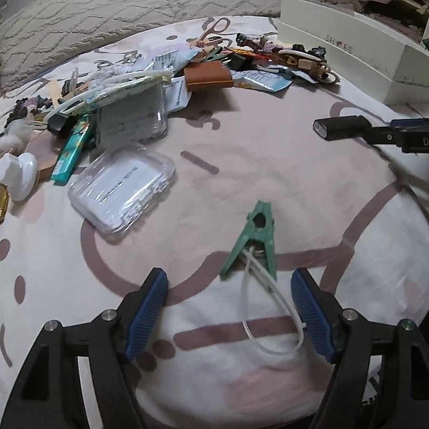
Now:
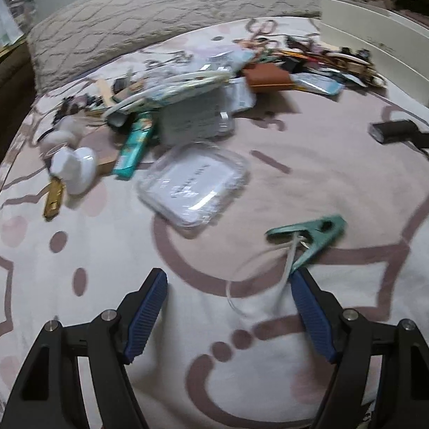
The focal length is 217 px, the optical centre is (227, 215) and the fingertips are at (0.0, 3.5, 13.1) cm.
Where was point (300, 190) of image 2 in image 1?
[228, 192]
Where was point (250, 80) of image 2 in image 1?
[189, 78]
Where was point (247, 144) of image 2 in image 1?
[179, 144]
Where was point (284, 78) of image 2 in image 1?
[225, 75]
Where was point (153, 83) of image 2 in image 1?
[95, 85]
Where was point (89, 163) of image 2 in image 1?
[29, 169]
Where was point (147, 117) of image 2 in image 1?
[86, 120]
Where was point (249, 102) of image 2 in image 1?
[184, 102]
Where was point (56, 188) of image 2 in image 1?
[2, 195]
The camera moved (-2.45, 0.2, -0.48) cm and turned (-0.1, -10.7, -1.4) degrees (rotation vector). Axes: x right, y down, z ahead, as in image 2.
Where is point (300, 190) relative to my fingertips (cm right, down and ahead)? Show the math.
In image 1: (228, 192)
Lens distortion: too large to triangulate
Depth ~ 14.8 cm
Right of the camera ~ 5.2 cm
Down from the camera ~ -1.8 cm
Offset = (right, down, depth) - fingertips = (5.2, -1.8, 14.8) - (0.0, 3.5, 13.1) = (5.2, -5.3, 1.7) cm
Is that point where the fingertips would close? no
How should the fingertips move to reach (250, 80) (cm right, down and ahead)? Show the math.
In image 1: (189, 78)
Lens distortion: too large to triangulate
Depth ~ 17.4 cm
Right of the camera ~ 2.2 cm
Down from the camera ~ -12.8 cm
Offset = (right, down, depth) - fingertips = (2.2, -12.8, 17.4) - (0.0, 3.5, 13.1) = (2.2, -16.3, 4.3) cm
Is that point where the fingertips would close? no
